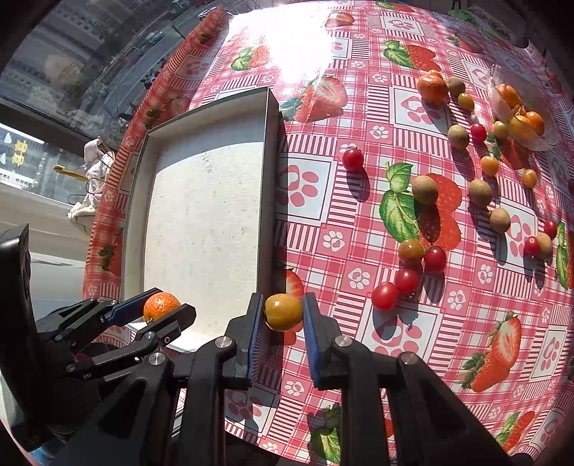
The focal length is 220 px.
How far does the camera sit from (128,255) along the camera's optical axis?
0.251 metres

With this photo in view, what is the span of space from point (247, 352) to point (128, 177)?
34.6 centimetres

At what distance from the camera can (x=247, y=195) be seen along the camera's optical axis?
22.6 centimetres

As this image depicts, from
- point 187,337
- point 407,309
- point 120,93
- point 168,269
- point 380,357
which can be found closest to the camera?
point 380,357

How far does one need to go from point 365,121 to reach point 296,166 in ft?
0.307

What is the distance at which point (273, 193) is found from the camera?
209mm

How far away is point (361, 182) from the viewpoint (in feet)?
0.632

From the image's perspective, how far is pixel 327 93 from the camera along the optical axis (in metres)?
0.217

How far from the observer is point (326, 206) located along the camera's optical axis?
20.1 centimetres

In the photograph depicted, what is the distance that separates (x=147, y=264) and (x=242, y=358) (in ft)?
0.864

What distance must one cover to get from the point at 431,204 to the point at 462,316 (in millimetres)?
108

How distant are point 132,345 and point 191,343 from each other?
0.386 ft

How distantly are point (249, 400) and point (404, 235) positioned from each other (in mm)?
233

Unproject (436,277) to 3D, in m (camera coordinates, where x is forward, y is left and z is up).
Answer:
(0.159, -0.137, -0.029)

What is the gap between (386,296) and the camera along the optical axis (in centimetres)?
15.7

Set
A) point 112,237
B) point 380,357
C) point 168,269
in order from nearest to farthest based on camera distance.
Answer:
point 380,357 < point 168,269 < point 112,237

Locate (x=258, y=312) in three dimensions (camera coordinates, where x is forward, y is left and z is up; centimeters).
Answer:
(9.8, 1.1, -3.1)

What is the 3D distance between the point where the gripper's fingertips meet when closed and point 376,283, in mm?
94

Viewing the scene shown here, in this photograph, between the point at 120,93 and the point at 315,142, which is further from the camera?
the point at 120,93

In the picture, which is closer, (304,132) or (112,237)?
(304,132)

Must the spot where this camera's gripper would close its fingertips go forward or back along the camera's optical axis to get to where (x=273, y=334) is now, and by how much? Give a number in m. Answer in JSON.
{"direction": "forward", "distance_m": 0.073}

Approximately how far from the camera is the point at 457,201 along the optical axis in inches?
6.19

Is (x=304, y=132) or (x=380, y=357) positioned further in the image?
(x=304, y=132)

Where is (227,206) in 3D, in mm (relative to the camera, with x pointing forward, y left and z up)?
(233, 59, 42)

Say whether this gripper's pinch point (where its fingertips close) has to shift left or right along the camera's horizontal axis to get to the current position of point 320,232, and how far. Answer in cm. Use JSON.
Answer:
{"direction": "right", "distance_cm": 3.4}

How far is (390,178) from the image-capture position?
0.183 m

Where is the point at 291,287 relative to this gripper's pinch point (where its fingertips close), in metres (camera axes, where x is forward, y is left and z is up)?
(0.073, -0.008, -0.003)
